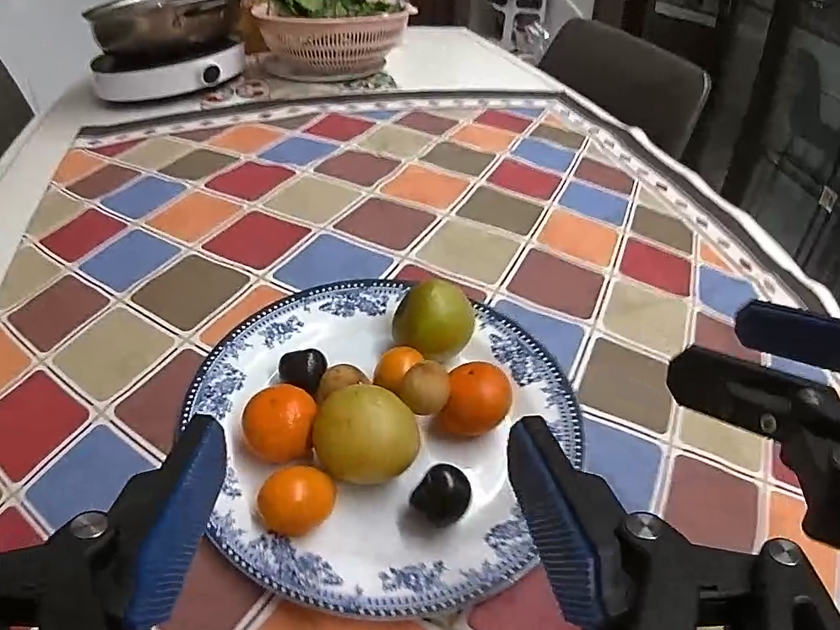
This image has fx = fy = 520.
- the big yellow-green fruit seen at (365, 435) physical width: 2 inches.
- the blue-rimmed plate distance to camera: 8 inches.
